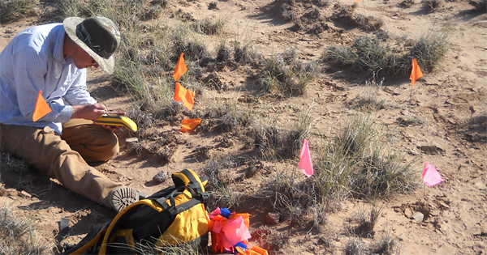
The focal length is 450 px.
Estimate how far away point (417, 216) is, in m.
3.508
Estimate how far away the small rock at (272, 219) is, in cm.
347.7
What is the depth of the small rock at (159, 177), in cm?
401.2
